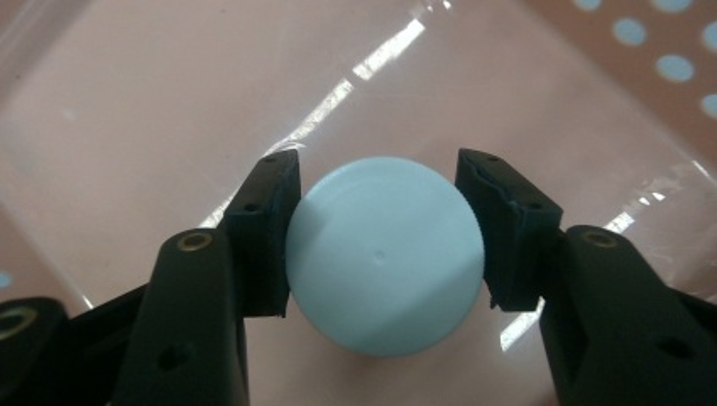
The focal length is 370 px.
**Question:** Distance from the point at (498, 195) to the point at (322, 193)? [inches] Return JSON.
**Answer:** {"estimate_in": 1.5}

**Question:** Along the viewing direction, how far away is the point at (159, 273)? [inches] Return JSON.
**Answer:** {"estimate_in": 2.6}

**Question:** Estimate the distance between the camera and the point at (333, 386). [inches] Return JSON.
**Answer:** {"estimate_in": 5.0}

**Question:** the depth at the point at (156, 48)? [inches] Return JSON.
**Answer:** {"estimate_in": 5.6}

**Question:** When you look at this picture and think about how far things are from the camera, which would you say is nearer, the point at (498, 195) or the point at (205, 215)? Return JSON.
**Answer:** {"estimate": "point at (498, 195)"}

**Question:** distance from camera to the point at (322, 193)? [inches] Return JSON.
**Answer:** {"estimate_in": 2.9}

**Question:** At what distance from the camera does the point at (213, 119) appear? [inches] Return JSON.
**Answer:** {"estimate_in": 5.4}

**Question:** Estimate how far the point at (205, 215) lies from the point at (213, 119) in the physical scene. [inches] Return JSON.
**Answer:** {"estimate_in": 1.4}

